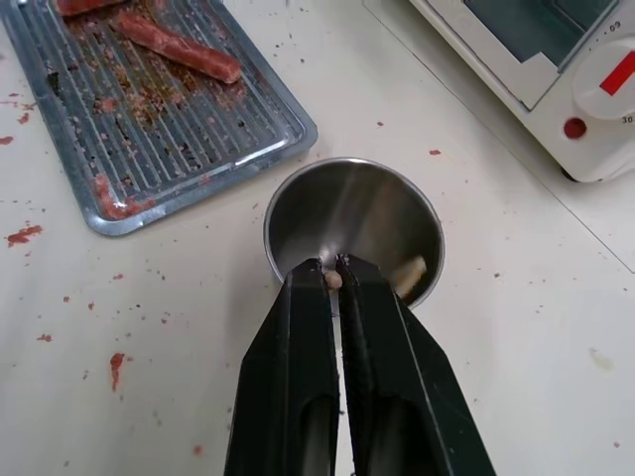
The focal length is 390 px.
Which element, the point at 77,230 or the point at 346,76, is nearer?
the point at 77,230

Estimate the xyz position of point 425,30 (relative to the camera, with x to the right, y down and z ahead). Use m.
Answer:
(0.101, -0.182, 0.344)

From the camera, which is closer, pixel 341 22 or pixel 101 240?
pixel 101 240

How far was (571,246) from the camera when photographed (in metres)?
0.254

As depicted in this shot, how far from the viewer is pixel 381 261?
166mm

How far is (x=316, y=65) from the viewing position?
1.001 feet

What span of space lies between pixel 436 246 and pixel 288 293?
85 mm

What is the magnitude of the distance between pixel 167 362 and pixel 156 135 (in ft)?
0.462

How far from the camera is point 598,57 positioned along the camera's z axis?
214 mm

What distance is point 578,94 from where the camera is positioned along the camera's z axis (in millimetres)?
229

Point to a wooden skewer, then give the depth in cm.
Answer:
(334, 281), 9.0 cm

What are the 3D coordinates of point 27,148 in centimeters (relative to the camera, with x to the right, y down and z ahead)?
(-17.5, -5.4, 24.0)

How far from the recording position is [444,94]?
1.011 ft

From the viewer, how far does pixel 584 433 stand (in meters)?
0.197

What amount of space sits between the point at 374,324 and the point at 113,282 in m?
0.181

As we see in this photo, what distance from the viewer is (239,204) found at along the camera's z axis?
239mm

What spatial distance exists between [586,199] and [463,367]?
0.538ft

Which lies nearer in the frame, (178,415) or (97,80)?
(178,415)
